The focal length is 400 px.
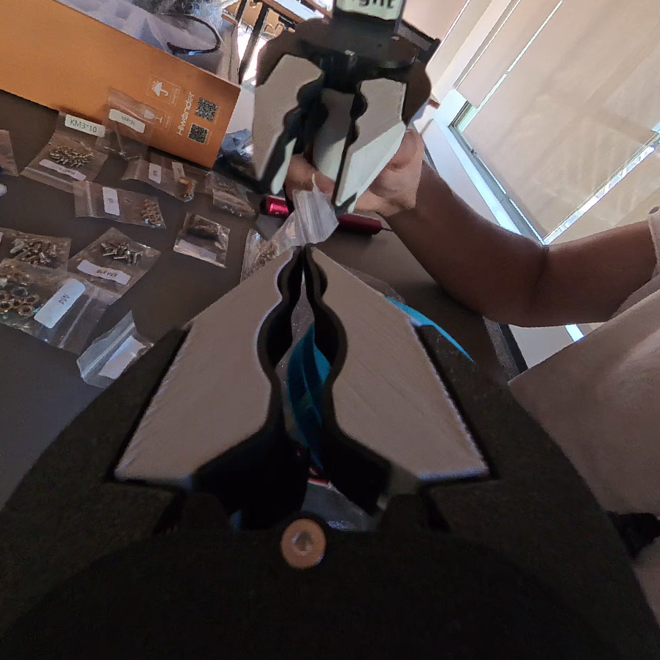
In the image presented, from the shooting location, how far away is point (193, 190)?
1.131 feet

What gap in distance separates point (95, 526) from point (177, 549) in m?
0.015

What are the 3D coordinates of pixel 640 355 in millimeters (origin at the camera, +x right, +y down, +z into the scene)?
(250, 17, 338)

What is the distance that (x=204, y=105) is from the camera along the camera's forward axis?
0.334 metres

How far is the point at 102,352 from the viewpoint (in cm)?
20.3

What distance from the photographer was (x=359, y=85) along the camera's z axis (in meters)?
0.196

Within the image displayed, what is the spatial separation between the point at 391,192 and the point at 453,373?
0.248 meters

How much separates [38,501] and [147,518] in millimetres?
17

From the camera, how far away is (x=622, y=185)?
7.066 feet

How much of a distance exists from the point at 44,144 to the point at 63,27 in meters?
0.091

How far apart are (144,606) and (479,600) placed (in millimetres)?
39

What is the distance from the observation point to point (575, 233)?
2.307 meters

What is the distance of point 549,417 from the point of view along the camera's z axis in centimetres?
39.4

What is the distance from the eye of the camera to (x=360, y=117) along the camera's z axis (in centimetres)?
17.9

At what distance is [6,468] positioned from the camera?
6.21 inches

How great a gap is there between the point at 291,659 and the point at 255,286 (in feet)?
0.265

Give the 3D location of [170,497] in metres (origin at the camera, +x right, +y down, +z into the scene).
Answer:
(-0.025, 0.025, 0.062)

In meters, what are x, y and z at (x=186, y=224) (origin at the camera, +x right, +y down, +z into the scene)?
(-0.117, -0.088, 0.308)
